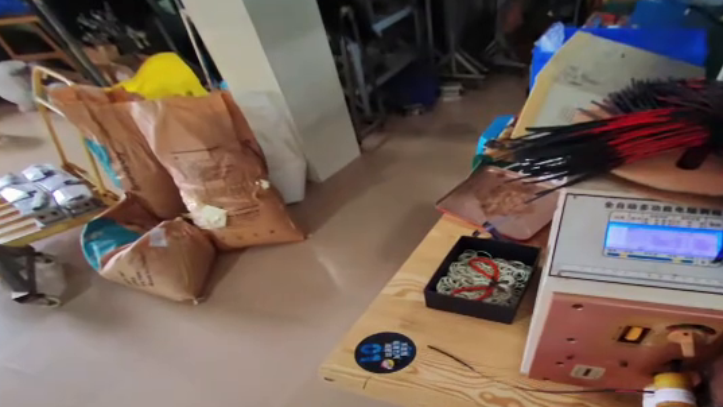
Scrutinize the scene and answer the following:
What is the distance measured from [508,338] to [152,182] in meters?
1.98

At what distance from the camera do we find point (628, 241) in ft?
1.24

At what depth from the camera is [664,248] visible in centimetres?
36.4

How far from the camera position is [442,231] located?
0.88m

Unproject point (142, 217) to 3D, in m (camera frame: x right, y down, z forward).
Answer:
(-1.002, 0.117, 2.272)

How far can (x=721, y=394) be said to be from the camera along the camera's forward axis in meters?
0.28

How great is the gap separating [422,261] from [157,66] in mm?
2006

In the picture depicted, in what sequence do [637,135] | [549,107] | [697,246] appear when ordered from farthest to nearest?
1. [549,107]
2. [637,135]
3. [697,246]

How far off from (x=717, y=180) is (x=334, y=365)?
22.52 inches

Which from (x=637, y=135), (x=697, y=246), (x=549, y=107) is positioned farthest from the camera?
(x=549, y=107)

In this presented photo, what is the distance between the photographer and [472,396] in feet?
1.68

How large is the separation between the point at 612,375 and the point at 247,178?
1736 mm

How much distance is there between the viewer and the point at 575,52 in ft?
3.53

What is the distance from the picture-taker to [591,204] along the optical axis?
16.40 inches

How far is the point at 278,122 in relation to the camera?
2276mm

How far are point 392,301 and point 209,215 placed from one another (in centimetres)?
142.9

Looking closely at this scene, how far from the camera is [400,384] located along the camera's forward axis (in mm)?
553

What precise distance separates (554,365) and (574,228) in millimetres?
235

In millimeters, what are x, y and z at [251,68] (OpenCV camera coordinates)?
(-430, -695, 2250)

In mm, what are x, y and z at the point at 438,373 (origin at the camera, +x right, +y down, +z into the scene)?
(108, 326, 564)

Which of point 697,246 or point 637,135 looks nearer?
point 697,246
